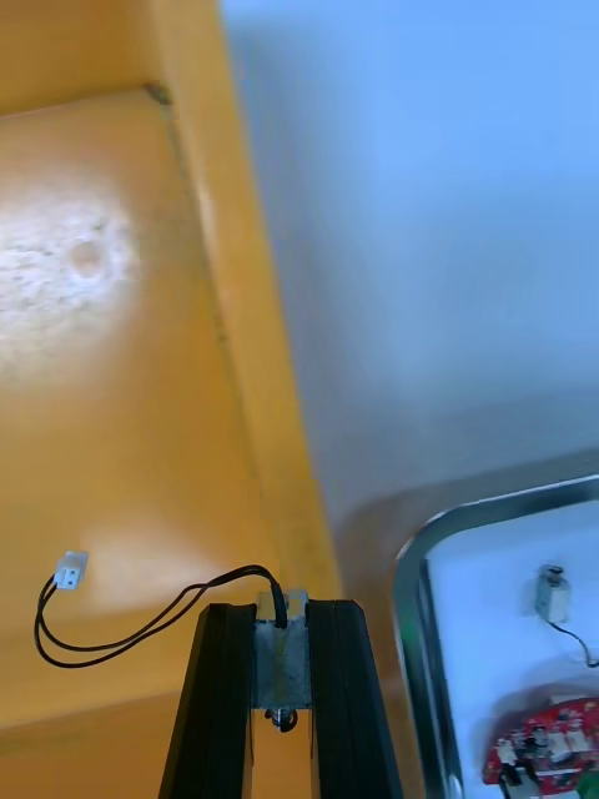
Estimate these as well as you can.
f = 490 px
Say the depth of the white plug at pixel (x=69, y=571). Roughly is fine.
23cm
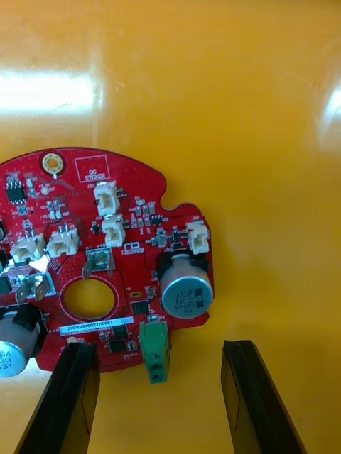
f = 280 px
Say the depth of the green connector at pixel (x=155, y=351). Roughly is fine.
10cm
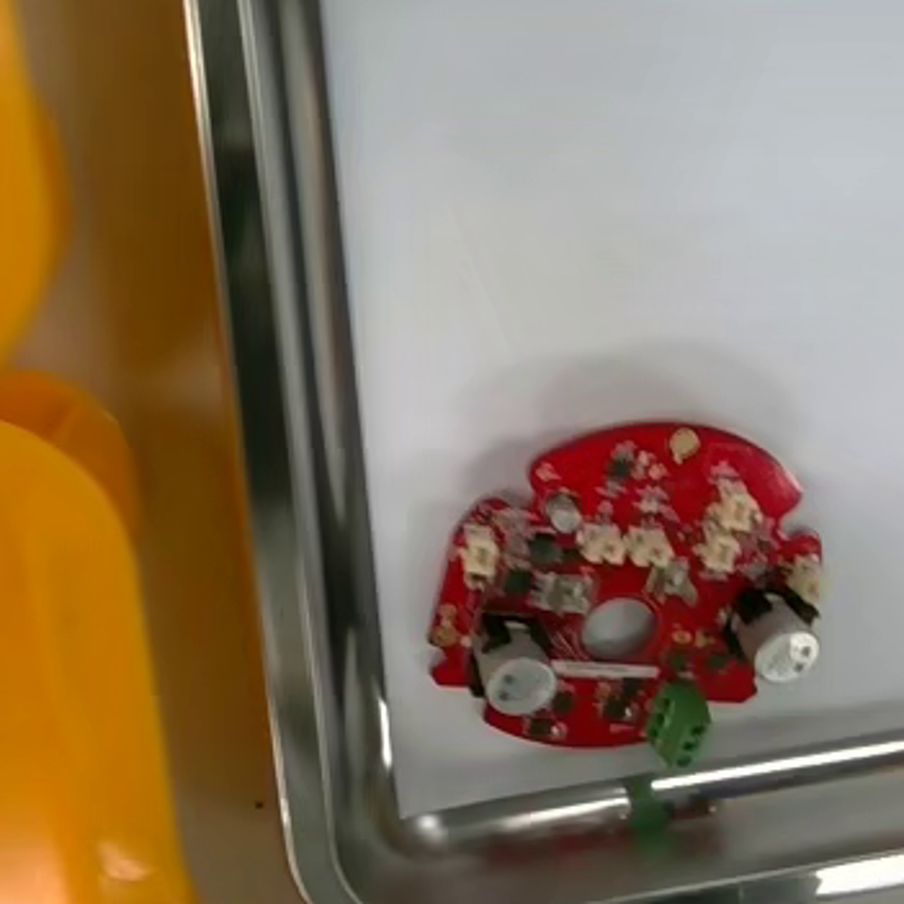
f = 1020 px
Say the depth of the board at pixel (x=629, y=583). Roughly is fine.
23cm
